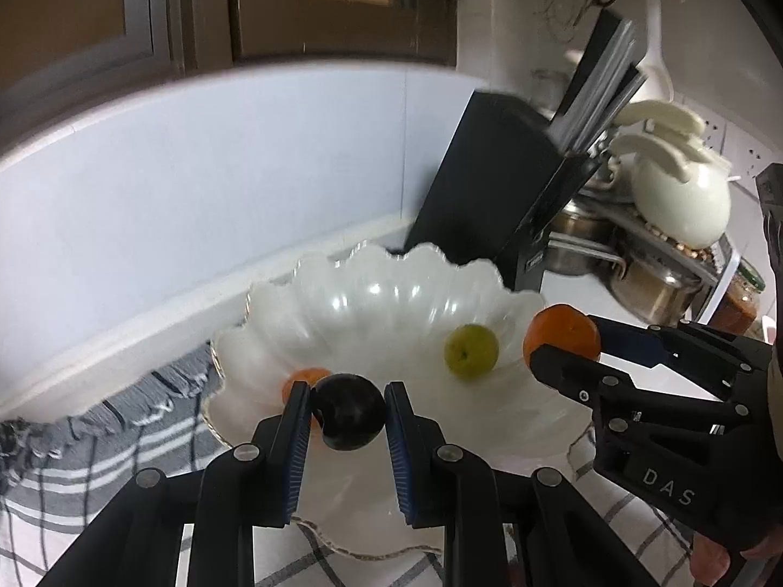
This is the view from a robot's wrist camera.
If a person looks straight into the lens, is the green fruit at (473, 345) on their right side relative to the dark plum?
no
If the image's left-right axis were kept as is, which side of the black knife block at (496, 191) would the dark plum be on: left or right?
left
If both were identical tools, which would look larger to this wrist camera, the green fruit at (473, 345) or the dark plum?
the dark plum
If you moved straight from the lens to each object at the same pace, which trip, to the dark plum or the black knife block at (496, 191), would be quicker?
the dark plum
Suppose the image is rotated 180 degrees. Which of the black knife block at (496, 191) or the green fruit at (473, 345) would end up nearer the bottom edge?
the black knife block
